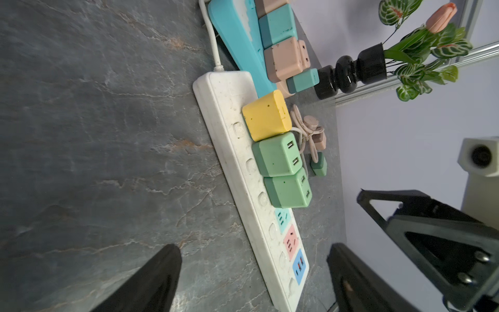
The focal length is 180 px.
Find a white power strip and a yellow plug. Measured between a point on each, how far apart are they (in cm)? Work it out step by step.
White power strip: pixel (224, 91), depth ≈ 18.5 cm
Yellow plug: pixel (267, 118), depth ≈ 18.5 cm
Difference in the image plane ≈ 5.3 cm
Depth difference = 18.5 - 18.5 = 0.0 cm
Straight-line distance = √(difference in the image plane² + depth difference²) = √(5.3² + 0.0²) = 5.3 cm
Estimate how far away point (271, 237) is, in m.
0.219
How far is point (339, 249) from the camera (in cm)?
8.5
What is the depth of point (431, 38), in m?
0.366
